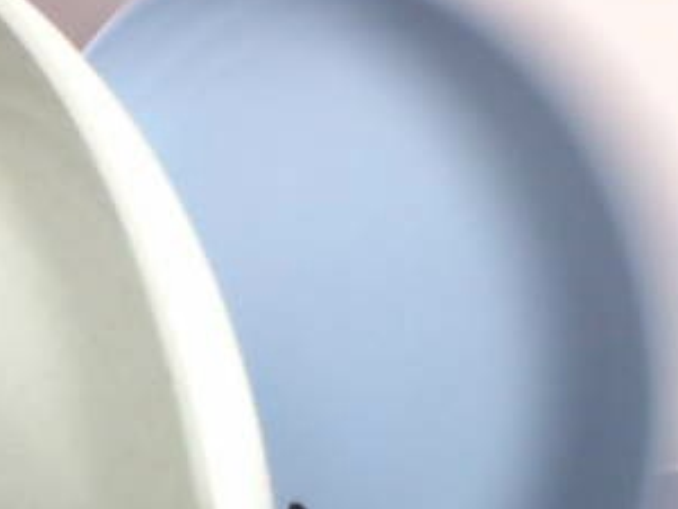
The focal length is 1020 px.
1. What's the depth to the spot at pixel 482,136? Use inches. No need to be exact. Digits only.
9
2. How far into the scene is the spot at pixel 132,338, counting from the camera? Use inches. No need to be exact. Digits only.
6
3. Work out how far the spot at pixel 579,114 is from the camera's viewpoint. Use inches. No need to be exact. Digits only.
8
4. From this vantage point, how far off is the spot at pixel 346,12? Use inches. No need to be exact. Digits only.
10
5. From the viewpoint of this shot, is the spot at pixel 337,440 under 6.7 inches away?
no
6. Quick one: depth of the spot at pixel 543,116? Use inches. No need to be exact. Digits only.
9
